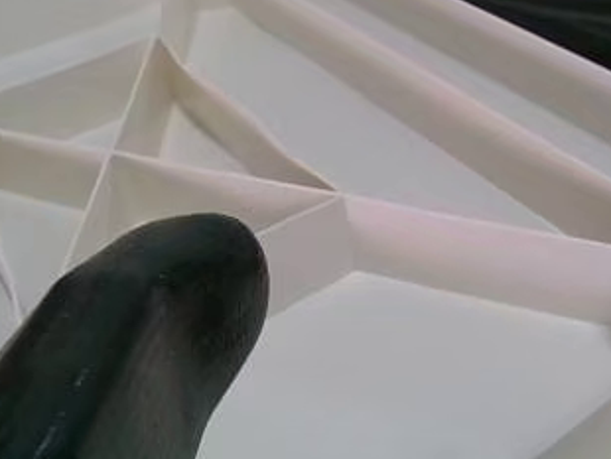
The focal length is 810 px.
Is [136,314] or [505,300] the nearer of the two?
[136,314]

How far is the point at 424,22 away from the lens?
377 millimetres

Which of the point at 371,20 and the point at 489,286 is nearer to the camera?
the point at 489,286

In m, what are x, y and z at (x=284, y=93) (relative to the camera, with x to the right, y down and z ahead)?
(-0.009, -0.063, 0.373)

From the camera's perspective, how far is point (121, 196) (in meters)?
0.300

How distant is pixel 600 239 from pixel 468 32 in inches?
5.46

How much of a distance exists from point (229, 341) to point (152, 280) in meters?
0.021

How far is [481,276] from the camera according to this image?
0.834 ft

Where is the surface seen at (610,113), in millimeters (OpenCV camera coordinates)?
(118, -45, 294)

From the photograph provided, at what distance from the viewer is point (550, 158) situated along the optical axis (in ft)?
0.883

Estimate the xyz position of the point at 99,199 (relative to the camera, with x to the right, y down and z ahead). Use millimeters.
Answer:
(-70, -10, 289)

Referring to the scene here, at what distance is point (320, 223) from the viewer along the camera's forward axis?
26.7 centimetres

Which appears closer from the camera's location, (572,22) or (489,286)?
(489,286)

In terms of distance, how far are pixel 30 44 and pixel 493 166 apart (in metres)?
0.307

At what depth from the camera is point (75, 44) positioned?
1.571 feet

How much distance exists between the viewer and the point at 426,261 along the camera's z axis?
0.263 meters

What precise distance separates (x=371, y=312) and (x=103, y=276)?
188 mm

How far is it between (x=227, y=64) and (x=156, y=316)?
35.0 centimetres

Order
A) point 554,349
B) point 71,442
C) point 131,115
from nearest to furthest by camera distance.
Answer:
point 71,442 < point 554,349 < point 131,115

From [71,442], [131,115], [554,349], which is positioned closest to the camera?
[71,442]

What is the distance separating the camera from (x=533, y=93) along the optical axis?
32.4 centimetres

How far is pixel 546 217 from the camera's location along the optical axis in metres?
0.279
